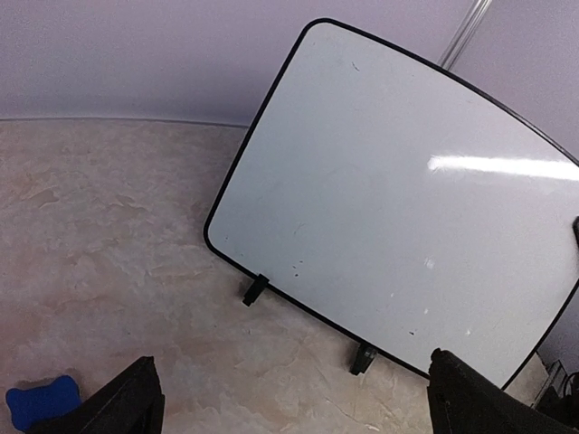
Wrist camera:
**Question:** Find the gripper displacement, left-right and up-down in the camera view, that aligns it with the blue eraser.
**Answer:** left by 19.7 cm, then down by 12.6 cm

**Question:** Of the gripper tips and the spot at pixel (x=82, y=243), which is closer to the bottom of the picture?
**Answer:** the gripper tips

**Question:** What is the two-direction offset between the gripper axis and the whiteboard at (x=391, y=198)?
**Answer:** right by 10.1 cm, then down by 3.2 cm

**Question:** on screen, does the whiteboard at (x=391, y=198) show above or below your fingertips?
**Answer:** above

